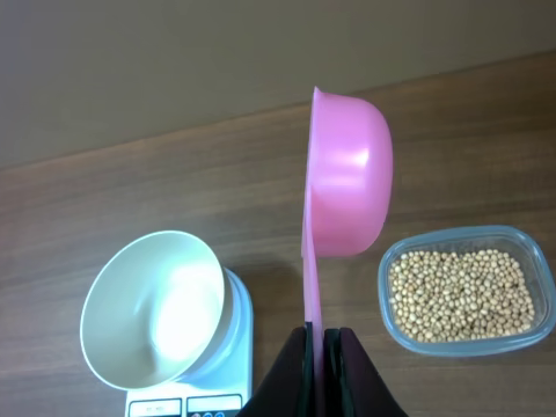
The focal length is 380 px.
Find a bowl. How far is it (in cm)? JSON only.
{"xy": [462, 239], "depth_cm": 38.7}
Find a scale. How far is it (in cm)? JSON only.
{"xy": [213, 394], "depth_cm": 41.6}
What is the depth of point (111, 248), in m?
0.57
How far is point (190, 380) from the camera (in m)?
0.43
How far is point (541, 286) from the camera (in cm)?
34.9
